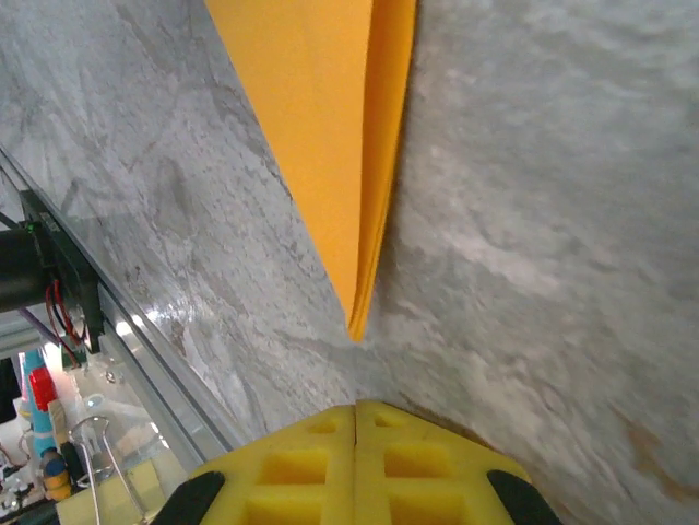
How far is the orange-yellow paper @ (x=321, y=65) from my fingertips? Reply in plain English. Around 7 centimeters to the orange-yellow paper.
